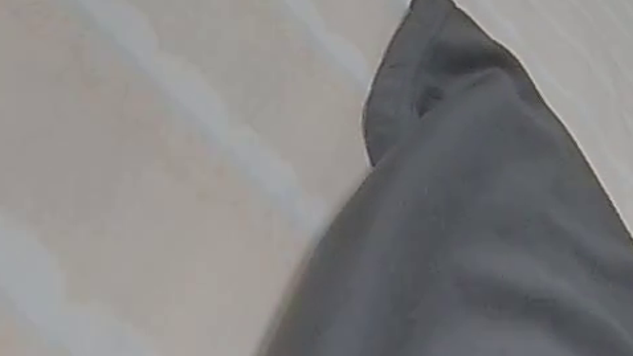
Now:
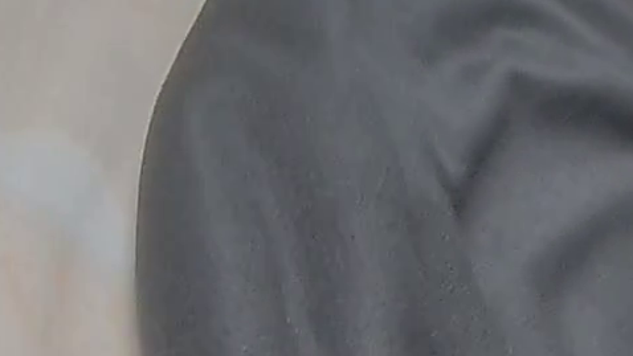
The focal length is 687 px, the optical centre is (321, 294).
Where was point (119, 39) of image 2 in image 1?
out of view
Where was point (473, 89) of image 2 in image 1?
out of view
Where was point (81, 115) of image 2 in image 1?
out of view
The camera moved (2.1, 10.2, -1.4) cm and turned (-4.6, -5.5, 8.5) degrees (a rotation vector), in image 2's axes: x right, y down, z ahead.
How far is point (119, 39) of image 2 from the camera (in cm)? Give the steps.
Same point in image 1: out of view, so can't triangulate
Estimated depth ≈ 14.1 cm
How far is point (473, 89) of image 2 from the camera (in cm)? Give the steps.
Same point in image 1: out of view, so can't triangulate
Estimated depth ≈ 18.5 cm
